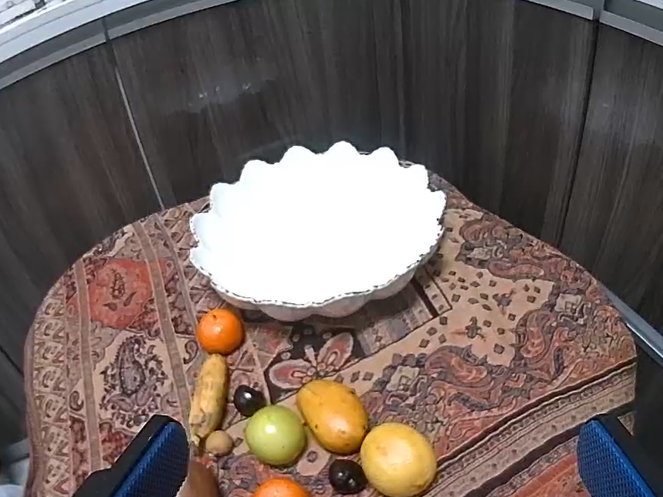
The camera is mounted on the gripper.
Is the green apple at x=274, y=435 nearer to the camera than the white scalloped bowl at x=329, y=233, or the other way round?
green apple
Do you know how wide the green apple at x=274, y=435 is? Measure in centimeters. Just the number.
4.9
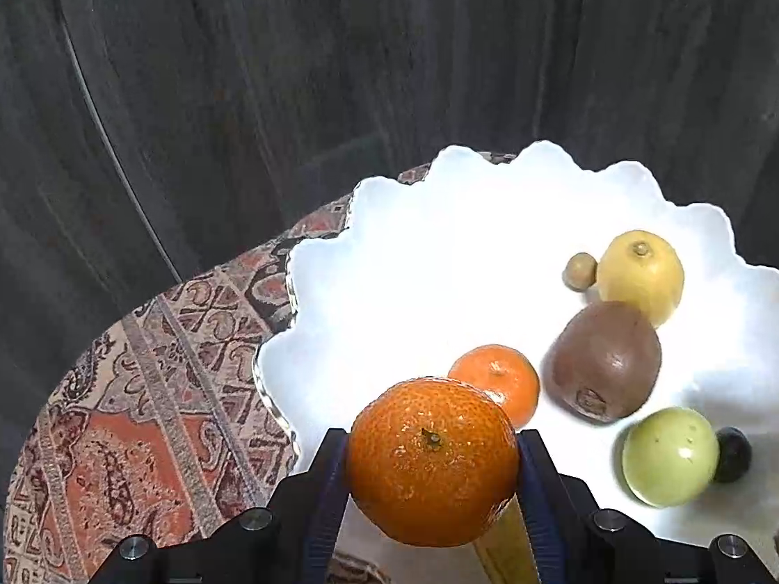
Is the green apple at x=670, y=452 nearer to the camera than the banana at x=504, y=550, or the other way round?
banana
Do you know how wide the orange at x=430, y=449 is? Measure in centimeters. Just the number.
4.3
